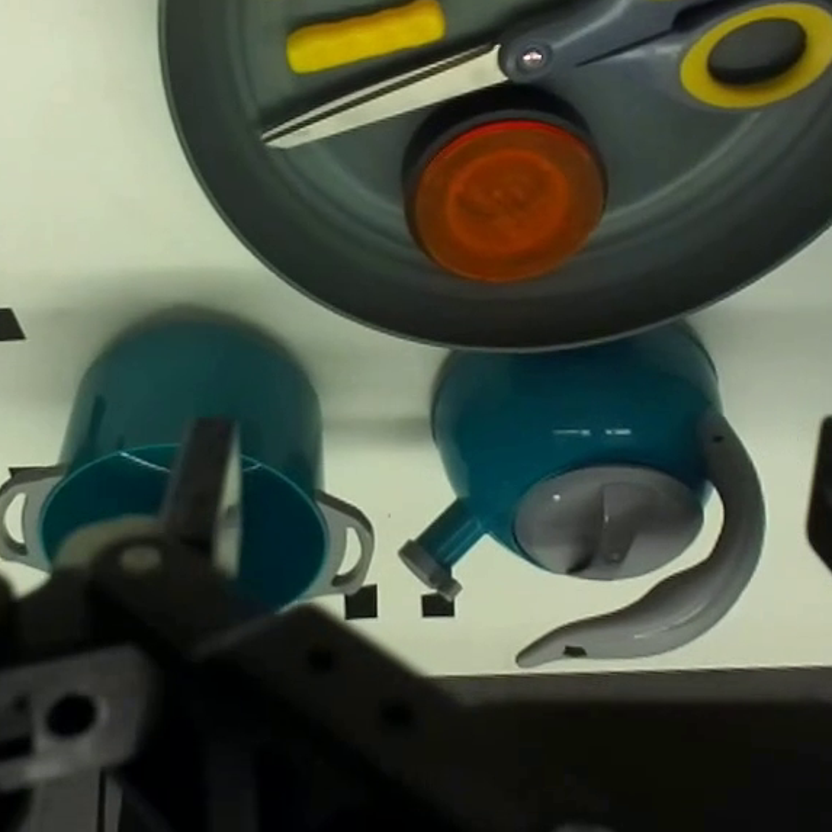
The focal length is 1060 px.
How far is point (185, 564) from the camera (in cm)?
11.5
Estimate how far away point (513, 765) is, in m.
0.076
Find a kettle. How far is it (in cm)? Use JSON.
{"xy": [590, 445], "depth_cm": 40.0}
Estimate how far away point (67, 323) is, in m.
0.454
